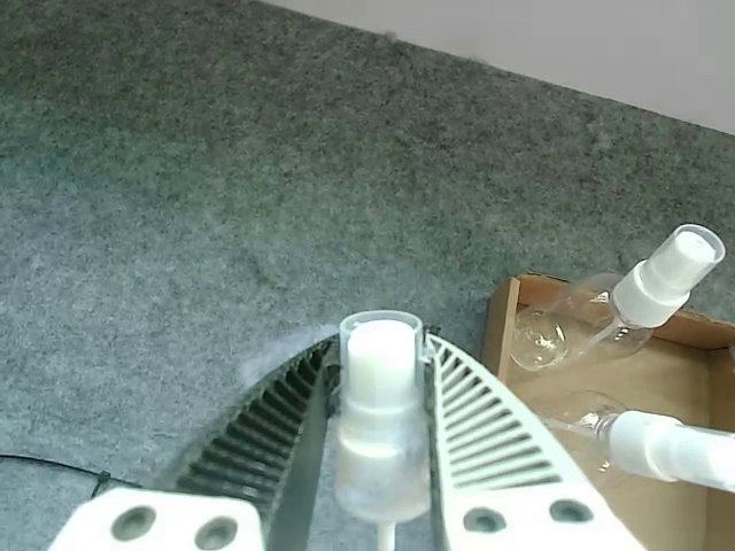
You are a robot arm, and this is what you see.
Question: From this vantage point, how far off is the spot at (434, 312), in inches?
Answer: 12.2

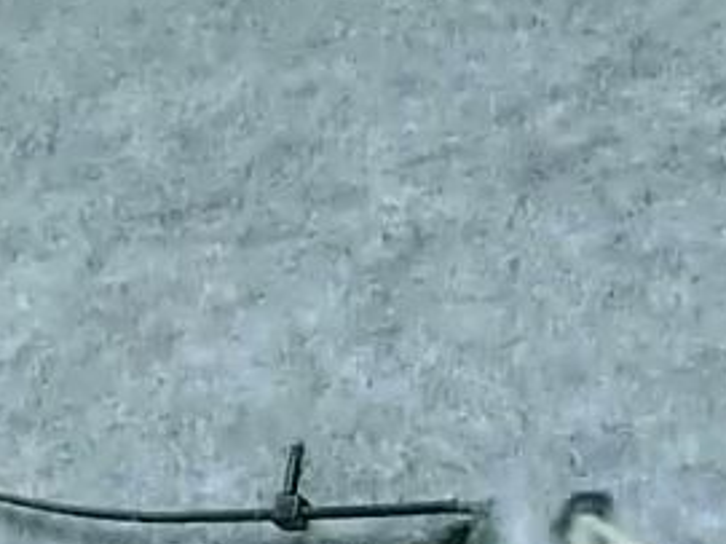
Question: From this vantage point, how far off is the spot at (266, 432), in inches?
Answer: 7.8

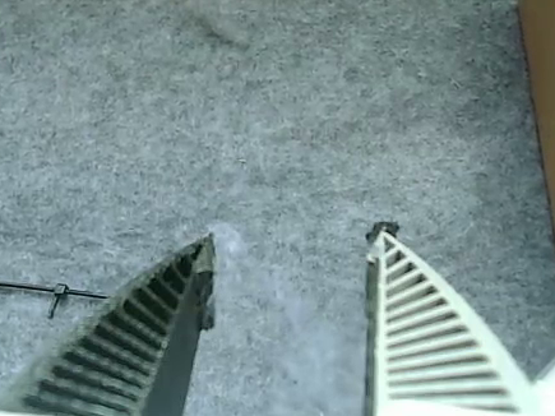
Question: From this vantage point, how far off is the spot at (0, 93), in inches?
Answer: 10.2

